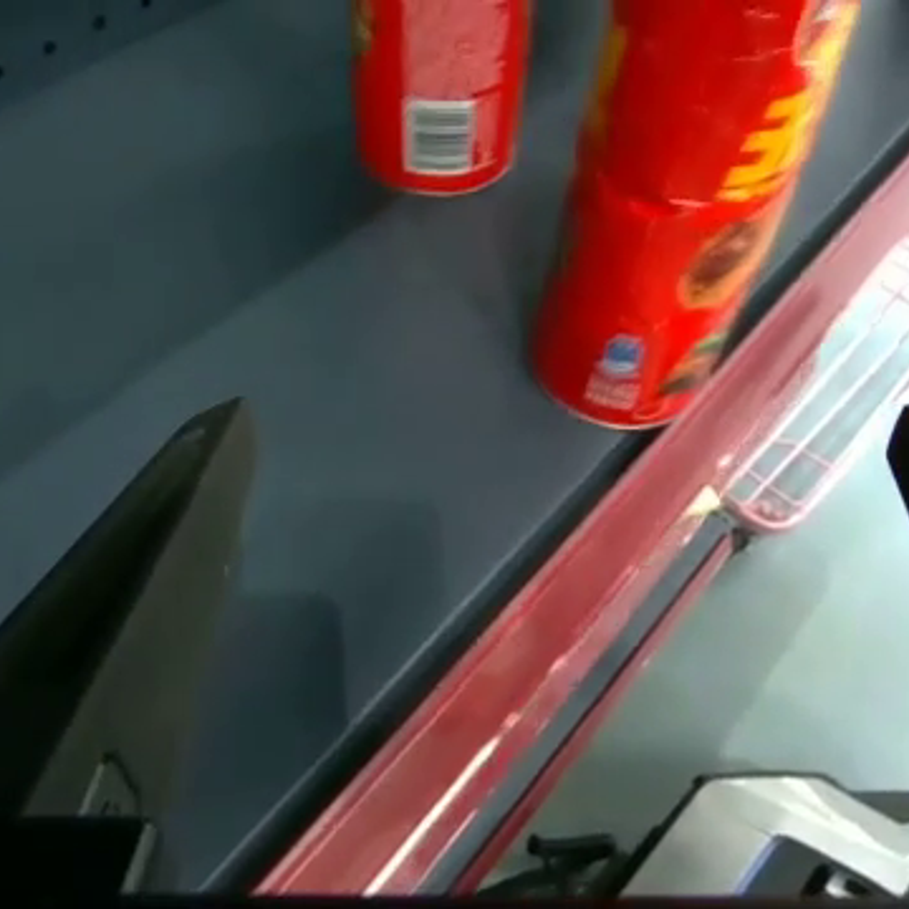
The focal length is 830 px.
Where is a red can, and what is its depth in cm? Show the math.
Location: (443, 49)
Edges: (354, 97), (521, 97)
Size in the image = 521 - 354 = 167 px
True size ~ 6.3 cm
Distance from the camera = focal length * true size / size in the image = 830 * 6.3 / 167 = 31.3 cm
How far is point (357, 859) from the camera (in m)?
0.23
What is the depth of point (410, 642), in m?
0.24
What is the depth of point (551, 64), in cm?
38.9
